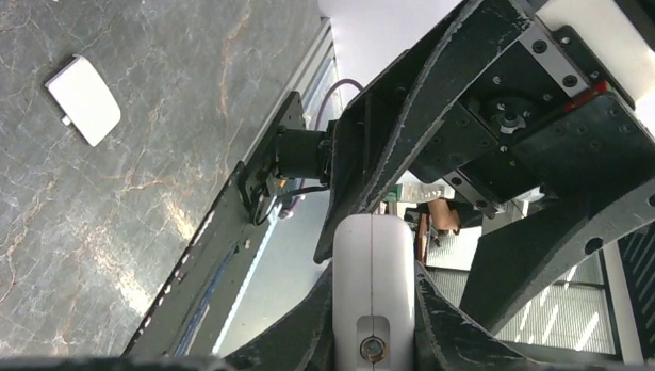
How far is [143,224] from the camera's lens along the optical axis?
0.38 meters

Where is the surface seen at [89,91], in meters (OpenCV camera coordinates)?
(-0.150, -0.060, 0.313)

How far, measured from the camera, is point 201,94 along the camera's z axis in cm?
44.3

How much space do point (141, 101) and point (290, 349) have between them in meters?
0.33

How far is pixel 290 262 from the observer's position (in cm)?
69.3

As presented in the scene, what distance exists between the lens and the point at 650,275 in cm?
345.9

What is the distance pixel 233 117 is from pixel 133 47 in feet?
0.52

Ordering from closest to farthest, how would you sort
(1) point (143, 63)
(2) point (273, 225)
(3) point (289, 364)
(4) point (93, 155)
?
(3) point (289, 364) → (4) point (93, 155) → (1) point (143, 63) → (2) point (273, 225)

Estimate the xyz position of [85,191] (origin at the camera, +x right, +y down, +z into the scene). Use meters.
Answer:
(-0.158, 0.004, 0.321)

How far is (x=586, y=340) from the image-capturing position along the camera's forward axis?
370.9 centimetres

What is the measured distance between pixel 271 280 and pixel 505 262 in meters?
0.46

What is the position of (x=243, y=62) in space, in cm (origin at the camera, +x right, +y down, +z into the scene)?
(-8.9, -13.3, 51.7)

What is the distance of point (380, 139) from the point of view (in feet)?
0.65

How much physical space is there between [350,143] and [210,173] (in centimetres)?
28.3

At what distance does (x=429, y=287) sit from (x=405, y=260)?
18 millimetres

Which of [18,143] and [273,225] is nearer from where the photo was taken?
[18,143]

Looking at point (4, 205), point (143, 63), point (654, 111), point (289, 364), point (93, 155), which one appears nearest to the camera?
point (289, 364)

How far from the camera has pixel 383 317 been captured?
89mm

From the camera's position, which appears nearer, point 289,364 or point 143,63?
point 289,364

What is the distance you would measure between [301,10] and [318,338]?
0.65 meters

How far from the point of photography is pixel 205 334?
0.47m

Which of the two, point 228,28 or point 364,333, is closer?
point 364,333

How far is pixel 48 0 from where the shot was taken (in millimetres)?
287
